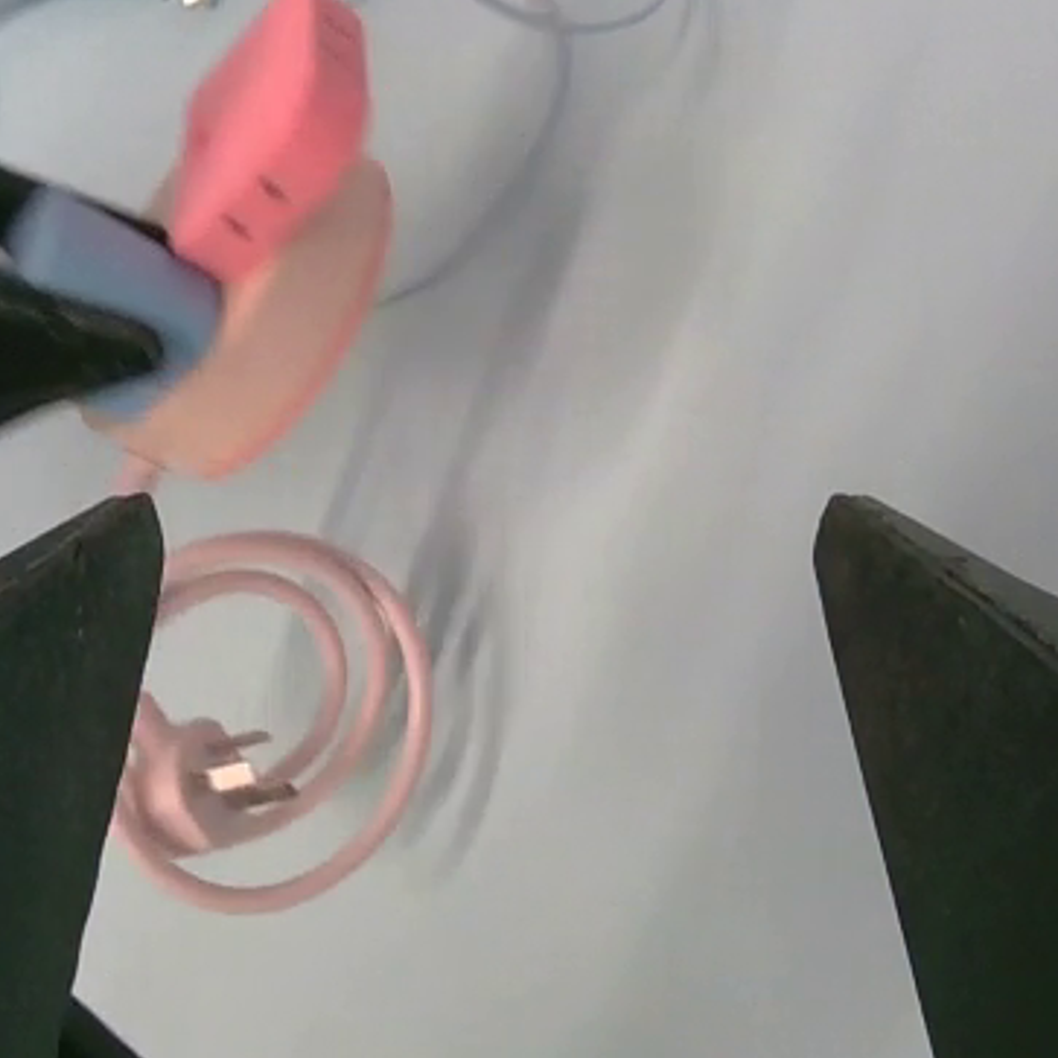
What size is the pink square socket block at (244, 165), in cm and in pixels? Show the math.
Actual size ~ 6.7 cm
Edges: (175, 248), (360, 30)
Size in pixels = sqrt((360 - 175)**2 + (248 - 30)**2) = 286 px
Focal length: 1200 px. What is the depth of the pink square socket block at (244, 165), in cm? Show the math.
Distance = focal length * actual size / size in pixels = 1200 * 6.7 / 286 = 28.1 cm
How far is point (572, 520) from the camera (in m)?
0.398
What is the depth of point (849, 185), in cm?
38.9
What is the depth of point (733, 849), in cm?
34.0
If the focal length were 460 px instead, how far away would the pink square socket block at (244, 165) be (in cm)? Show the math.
Distance = focal length * actual size / size in pixels = 460 * 6.7 / 286 = 10.8 cm
